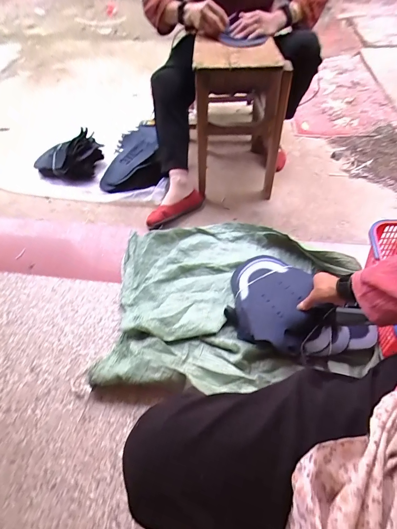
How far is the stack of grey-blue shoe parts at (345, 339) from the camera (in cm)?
68.8
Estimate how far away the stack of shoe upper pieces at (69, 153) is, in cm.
116.8
